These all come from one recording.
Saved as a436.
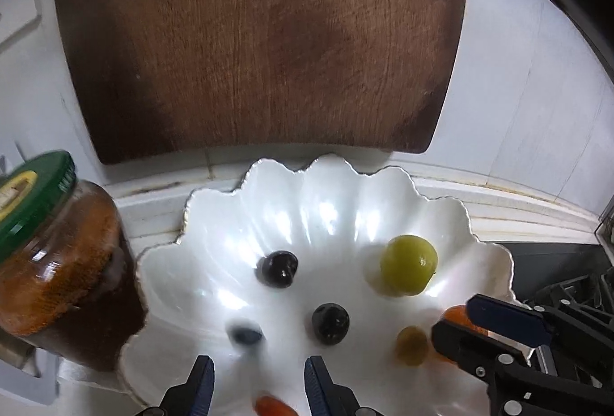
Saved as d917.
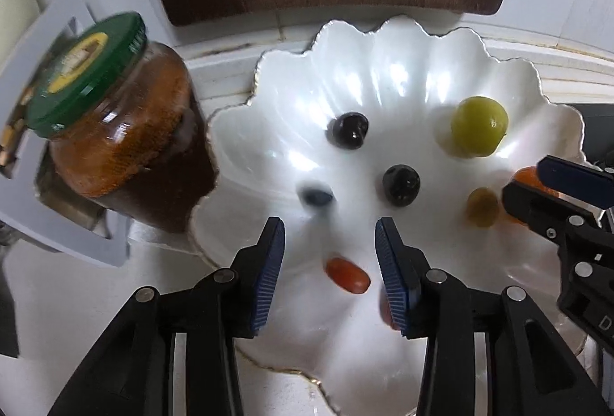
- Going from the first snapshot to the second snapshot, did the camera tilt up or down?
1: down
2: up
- 1
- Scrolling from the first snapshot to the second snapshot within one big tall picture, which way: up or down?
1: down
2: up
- 1
